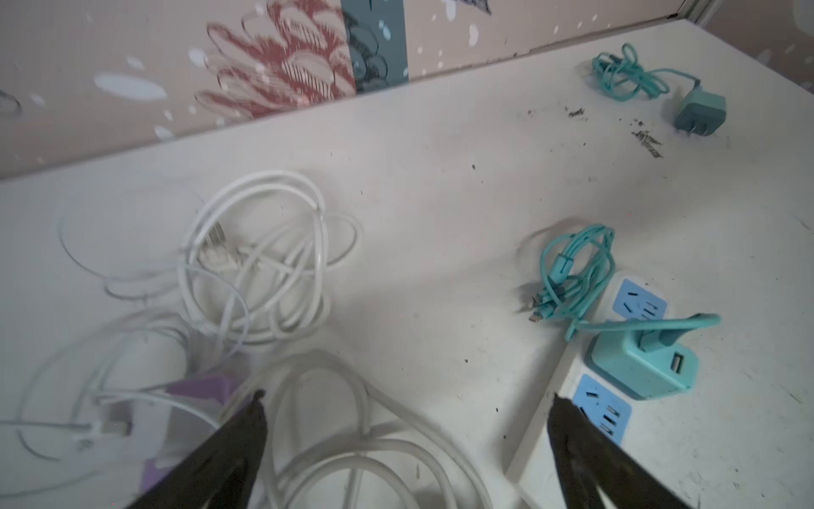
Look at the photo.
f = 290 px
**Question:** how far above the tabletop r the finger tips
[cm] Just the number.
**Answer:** 14.4

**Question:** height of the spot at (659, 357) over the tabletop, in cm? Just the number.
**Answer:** 7.4

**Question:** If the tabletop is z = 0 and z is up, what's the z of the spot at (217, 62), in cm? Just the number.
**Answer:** 5.3

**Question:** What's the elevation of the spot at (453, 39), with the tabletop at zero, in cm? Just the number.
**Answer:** 2.1

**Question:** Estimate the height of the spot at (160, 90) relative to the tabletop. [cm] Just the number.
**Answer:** 3.7

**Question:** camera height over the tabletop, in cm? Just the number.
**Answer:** 25.0

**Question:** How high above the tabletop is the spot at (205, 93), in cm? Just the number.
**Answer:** 2.2

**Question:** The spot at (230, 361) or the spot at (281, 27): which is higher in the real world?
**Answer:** spot at (281, 27)

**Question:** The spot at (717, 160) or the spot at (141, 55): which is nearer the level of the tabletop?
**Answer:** spot at (717, 160)

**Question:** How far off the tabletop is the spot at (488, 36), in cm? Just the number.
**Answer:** 1.5

